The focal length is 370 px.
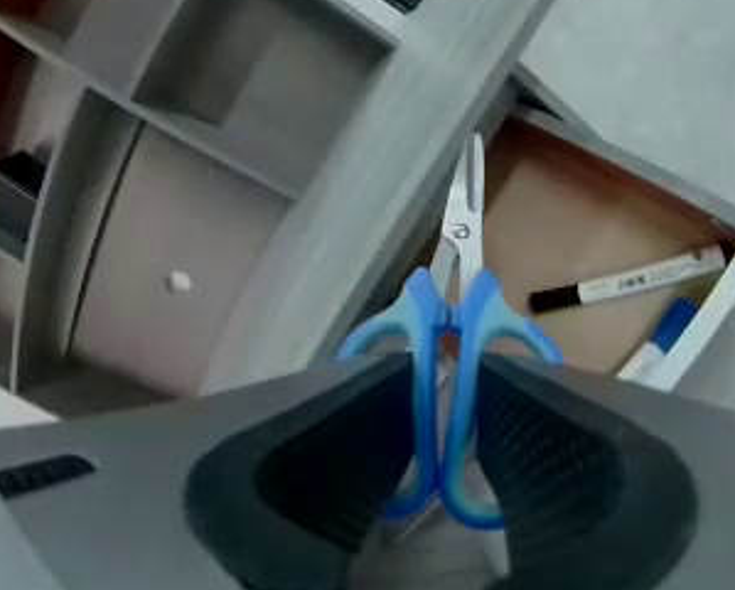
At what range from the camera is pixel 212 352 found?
784 millimetres

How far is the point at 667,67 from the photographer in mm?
799

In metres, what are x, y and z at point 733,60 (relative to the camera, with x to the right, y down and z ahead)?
(1.030, -0.598, 0.590)

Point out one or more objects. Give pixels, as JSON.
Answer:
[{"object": "black cap", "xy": [554, 298]}, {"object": "drawer", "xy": [569, 202]}, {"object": "blue pen", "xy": [672, 333]}]

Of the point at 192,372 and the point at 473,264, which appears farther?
the point at 192,372

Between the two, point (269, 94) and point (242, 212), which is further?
point (242, 212)

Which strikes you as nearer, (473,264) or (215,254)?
(473,264)

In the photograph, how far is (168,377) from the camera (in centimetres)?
80.0

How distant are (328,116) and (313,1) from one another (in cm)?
19.2

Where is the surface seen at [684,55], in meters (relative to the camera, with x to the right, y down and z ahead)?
(0.999, -0.706, 0.740)

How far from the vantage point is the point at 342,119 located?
1.903 feet

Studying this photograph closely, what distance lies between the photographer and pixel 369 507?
0.107 meters

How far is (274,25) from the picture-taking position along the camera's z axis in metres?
0.484

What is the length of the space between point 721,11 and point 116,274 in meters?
1.759

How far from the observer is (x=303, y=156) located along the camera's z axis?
581mm

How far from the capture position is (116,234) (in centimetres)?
61.9

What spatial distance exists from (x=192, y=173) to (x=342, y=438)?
62.4 centimetres

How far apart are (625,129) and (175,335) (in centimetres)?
137.1
